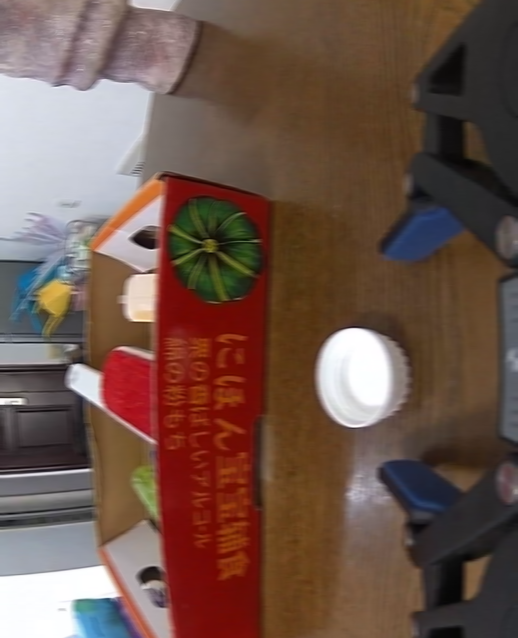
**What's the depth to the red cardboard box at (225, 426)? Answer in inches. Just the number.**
8.9

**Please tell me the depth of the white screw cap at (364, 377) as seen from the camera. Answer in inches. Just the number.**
6.4

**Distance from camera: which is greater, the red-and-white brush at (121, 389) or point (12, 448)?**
point (12, 448)

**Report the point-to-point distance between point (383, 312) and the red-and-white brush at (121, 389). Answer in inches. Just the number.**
7.5

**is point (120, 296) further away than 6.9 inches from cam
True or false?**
True

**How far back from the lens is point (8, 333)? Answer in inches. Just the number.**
96.9

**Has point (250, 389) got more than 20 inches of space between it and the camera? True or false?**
False

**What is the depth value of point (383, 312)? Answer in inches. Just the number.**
6.8

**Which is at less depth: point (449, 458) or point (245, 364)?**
point (449, 458)

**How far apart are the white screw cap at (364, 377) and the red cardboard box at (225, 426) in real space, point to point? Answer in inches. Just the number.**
3.8

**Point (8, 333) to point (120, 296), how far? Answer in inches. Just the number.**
101.5

